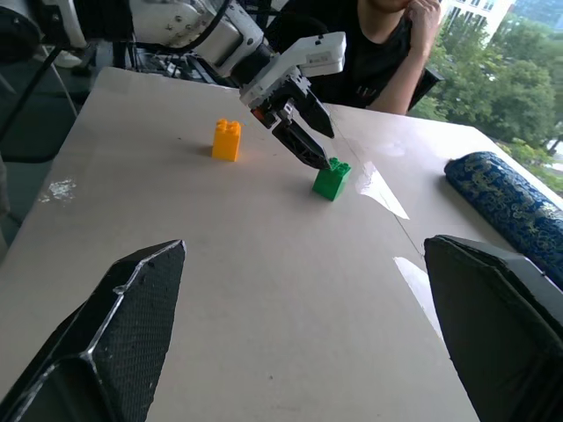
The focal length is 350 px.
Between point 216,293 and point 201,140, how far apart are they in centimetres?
22.4

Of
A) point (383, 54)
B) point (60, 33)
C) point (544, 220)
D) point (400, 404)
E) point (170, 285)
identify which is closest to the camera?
point (170, 285)

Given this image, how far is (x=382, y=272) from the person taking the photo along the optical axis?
32.5 cm

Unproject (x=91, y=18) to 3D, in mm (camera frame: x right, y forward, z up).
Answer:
(-150, 273, 155)

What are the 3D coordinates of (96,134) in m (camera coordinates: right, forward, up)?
(-0.208, 0.390, 0.087)

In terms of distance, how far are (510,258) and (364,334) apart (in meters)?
0.213

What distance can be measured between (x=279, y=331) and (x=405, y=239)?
191mm

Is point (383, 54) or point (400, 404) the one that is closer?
point (400, 404)

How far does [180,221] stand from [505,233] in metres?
0.369

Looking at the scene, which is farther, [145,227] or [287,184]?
[287,184]

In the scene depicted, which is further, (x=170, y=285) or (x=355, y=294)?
(x=355, y=294)

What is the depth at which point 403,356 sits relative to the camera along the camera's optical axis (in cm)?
25.8

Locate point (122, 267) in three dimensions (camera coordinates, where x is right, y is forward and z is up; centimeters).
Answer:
(-3.3, 7.3, -1.2)

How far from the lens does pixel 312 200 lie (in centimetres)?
38.9

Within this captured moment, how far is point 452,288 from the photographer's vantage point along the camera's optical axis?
8.4cm

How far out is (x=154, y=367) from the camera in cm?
7.8

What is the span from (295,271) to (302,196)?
111 mm

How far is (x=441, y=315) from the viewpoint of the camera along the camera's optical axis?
0.091m

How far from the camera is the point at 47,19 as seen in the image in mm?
263

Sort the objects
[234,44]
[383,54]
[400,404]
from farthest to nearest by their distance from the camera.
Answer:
[383,54] → [234,44] → [400,404]

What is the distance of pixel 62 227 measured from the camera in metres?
0.282

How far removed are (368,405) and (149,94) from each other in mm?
462

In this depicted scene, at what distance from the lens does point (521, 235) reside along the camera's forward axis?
1.269 ft
